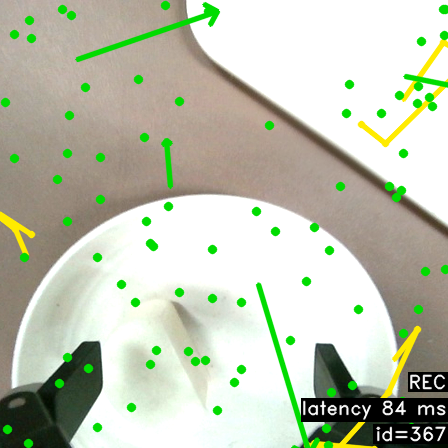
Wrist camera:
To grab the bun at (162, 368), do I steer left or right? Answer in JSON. {"estimate": "left"}
